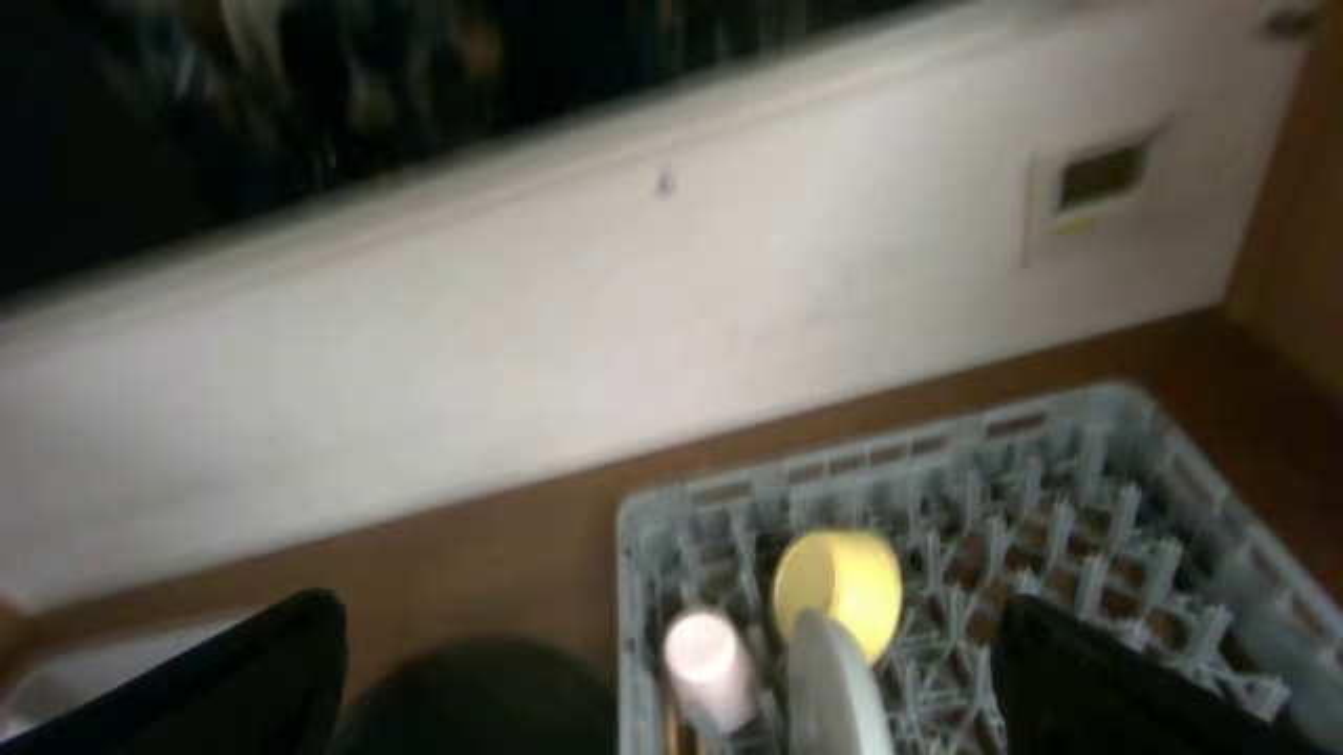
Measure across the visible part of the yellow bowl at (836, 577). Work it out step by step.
Actual size ≈ 10.5 cm
Edge pixels: (777, 574), (902, 605)
Size in pixels = √((902 - 777)² + (605 - 574)²) = 129 px
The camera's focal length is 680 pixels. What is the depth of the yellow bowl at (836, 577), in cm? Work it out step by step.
Depth = focal length × actual size / size in pixels = 680 × 10.5 / 129 = 55.3 cm
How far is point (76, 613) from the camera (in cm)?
93.3
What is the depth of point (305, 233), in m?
0.665
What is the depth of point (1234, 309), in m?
0.760
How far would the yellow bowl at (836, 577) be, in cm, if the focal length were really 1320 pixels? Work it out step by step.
Depth = focal length × actual size / size in pixels = 1320 × 10.5 / 129 = 107.4 cm
